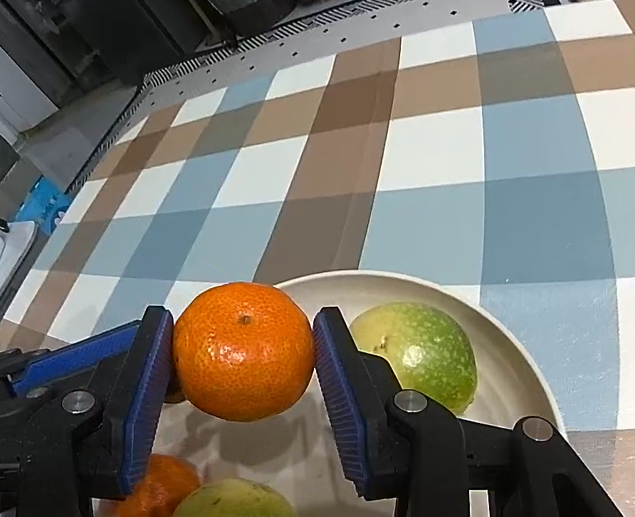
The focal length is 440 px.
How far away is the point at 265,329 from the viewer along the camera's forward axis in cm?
11.3

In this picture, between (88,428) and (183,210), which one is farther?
(183,210)

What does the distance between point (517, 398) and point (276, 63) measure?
153.1cm

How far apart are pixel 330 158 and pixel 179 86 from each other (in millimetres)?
1763

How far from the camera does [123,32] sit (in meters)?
1.86

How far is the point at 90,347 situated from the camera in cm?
14.8

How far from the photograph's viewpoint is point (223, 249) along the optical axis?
28.6cm

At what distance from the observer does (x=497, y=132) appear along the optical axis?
24.0 cm

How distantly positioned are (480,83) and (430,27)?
109.3 centimetres

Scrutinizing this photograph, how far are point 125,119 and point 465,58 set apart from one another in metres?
1.99

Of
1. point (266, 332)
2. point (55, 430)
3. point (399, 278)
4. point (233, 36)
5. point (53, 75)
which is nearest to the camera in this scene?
point (55, 430)

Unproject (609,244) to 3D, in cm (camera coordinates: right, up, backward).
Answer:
(13.8, 0.2, -17.1)

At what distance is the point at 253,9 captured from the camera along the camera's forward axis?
65.25 inches

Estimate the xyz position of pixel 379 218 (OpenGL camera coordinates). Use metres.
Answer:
(0.035, 0.022, -0.244)

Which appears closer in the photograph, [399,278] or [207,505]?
[207,505]

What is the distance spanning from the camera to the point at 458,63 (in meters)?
0.29

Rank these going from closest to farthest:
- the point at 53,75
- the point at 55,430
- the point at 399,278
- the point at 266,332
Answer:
the point at 55,430 → the point at 266,332 → the point at 399,278 → the point at 53,75

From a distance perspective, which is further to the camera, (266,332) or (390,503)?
(390,503)

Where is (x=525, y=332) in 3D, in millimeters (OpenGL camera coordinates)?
(90, -33, -171)

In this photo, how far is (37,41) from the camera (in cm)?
211.2

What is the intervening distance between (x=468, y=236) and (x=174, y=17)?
215.5cm

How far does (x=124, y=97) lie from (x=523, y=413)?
8.142 ft

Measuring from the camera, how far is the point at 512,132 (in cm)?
23.4
